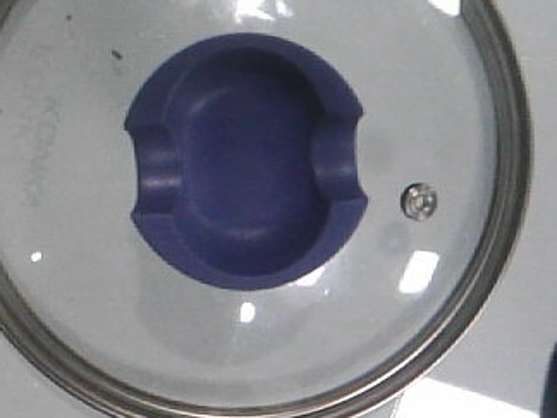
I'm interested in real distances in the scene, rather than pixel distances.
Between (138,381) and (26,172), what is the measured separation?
0.07 m

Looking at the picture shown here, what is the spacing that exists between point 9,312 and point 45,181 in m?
0.04

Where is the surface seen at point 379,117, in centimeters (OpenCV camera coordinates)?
(3.1, -2.8, 25.9)

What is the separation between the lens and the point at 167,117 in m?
0.20

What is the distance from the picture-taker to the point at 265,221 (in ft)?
0.69

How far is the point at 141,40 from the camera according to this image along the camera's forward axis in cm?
25.2

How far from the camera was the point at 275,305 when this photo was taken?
0.26 metres

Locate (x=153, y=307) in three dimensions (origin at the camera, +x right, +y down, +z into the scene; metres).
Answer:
(-0.038, 0.030, 0.260)

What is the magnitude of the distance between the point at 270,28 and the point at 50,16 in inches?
2.58

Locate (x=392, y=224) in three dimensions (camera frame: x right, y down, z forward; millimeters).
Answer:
(36, 5, 262)

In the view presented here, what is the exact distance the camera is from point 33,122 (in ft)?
0.83

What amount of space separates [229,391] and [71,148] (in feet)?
0.29

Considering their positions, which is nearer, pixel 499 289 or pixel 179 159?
pixel 179 159

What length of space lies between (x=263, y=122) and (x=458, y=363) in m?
0.11

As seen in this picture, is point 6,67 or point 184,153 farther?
point 6,67

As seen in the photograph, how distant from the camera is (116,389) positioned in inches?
10.07

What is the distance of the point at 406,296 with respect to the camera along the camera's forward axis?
264 mm

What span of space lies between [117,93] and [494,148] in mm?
117

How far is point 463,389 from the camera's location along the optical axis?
0.27m

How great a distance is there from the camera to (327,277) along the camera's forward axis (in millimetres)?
262

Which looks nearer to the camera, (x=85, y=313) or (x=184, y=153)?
(x=184, y=153)
